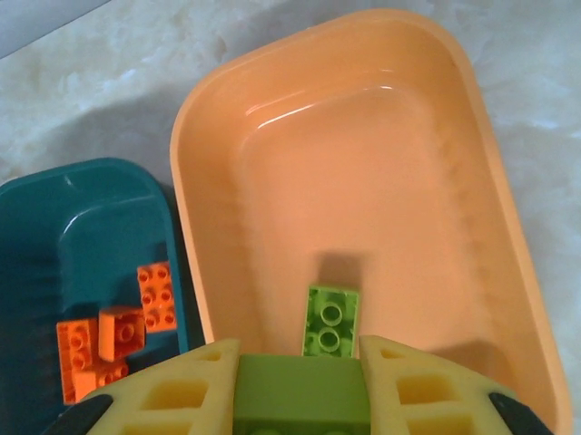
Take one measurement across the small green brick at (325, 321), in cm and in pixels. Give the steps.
Actual size ≈ 3.1 cm
Edge pixels: (306, 320), (355, 324)
Size in pixels = √((355 − 306)² + (324 − 320)²) = 49 px
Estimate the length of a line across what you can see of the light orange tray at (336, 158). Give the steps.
Actual size ≈ 16.6 cm
Edge pixels: (197, 299), (515, 208)
Size in pixels = √((515 − 197)² + (299 − 208)²) = 331 px
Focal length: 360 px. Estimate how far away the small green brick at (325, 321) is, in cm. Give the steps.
Depth = focal length × actual size / size in pixels = 360 × 3.1 / 49 = 22.8 cm
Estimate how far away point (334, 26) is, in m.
0.182
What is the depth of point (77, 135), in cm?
30.8
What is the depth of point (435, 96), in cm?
20.1
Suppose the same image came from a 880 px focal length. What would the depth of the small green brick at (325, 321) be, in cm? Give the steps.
Depth = focal length × actual size / size in pixels = 880 × 3.1 / 49 = 55.7 cm
